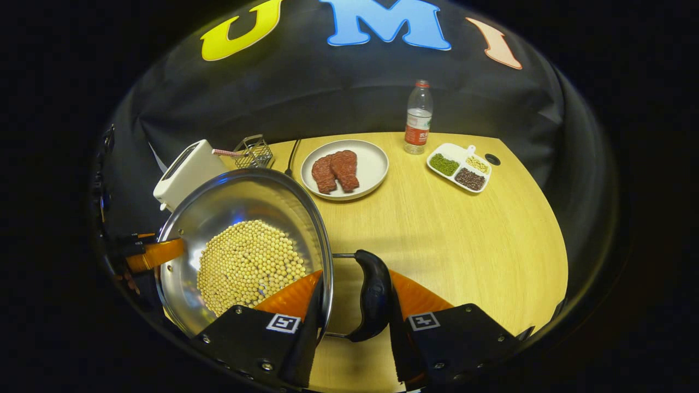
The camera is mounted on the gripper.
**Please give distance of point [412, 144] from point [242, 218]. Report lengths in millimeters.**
419

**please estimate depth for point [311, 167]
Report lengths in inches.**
16.8

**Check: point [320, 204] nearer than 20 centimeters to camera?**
no

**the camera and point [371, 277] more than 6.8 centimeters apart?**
yes

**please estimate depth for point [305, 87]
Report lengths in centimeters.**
39.7

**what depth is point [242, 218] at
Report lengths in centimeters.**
21.0

